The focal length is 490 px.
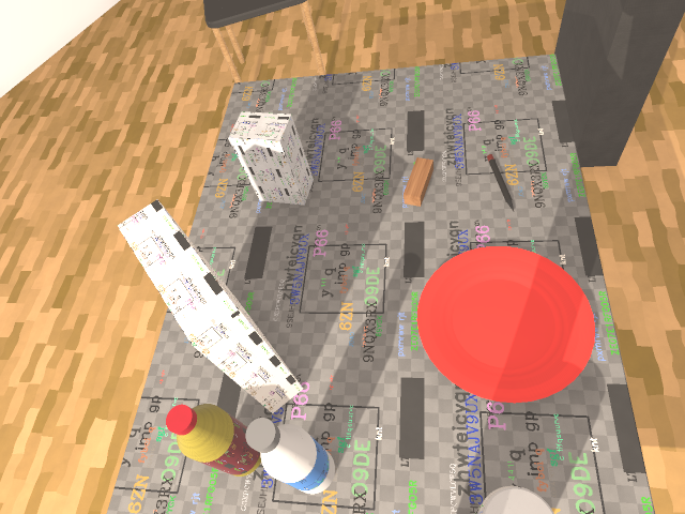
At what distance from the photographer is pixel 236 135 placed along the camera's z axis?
79.6cm

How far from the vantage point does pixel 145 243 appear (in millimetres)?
564

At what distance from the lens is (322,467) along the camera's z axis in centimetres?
59.3

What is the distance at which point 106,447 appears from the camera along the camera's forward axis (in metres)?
1.583

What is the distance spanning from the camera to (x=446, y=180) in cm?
88.4

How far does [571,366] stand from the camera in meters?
0.661

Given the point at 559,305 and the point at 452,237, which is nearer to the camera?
the point at 559,305

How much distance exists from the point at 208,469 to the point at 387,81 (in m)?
0.822

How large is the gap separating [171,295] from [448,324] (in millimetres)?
409

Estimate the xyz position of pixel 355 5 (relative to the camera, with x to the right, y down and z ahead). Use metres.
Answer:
(0.073, -1.363, 2.638)

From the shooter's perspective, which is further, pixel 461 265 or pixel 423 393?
pixel 461 265

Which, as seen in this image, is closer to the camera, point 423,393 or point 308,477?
point 308,477

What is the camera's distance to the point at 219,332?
0.500 metres

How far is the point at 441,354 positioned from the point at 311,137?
0.531m

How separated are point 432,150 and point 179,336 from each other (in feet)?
1.868

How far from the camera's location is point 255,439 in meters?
0.469

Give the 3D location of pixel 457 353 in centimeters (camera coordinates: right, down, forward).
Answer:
(16.7, 14.1, 70.5)
